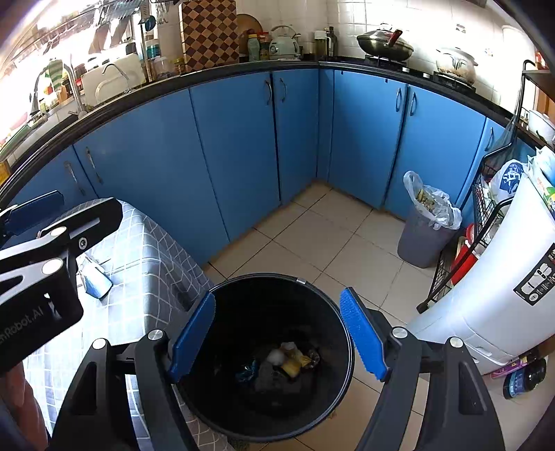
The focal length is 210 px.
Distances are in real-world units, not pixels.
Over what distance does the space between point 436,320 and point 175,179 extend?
36.86 inches

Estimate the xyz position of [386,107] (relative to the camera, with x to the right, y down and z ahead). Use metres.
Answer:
(0.498, -0.582, 0.745)

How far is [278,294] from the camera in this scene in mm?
306

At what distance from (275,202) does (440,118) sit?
93.4 centimetres

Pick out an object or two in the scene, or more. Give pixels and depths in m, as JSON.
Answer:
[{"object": "tiled floor", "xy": [326, 236], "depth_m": 1.063}, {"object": "black bin", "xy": [330, 305], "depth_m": 0.255}, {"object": "grey lined bin", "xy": [423, 239], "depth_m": 0.771}, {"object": "blue cabinets", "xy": [236, 146], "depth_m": 0.754}]

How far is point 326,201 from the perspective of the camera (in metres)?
1.248

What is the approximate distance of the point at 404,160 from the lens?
0.856 metres

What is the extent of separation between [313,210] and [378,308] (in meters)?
0.650

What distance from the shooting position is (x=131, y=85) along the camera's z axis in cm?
60.8

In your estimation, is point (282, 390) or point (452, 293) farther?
point (452, 293)

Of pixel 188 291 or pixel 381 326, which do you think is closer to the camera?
pixel 381 326

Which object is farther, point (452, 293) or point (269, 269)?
point (269, 269)

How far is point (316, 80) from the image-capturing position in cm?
86.5

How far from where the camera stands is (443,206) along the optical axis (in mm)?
699

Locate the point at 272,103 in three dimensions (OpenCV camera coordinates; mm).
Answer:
(-21, -547, 764)

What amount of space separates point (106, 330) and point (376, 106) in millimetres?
1143

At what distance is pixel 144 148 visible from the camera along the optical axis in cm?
49.1

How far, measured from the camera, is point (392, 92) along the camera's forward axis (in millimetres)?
675
